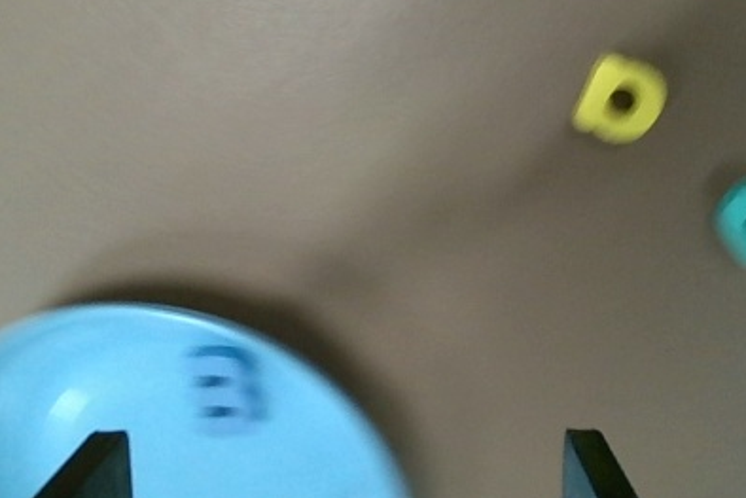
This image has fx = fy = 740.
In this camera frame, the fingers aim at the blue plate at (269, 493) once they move down.
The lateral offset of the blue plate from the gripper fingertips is 4.2 cm left.
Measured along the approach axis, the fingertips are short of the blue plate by 12.9 cm.
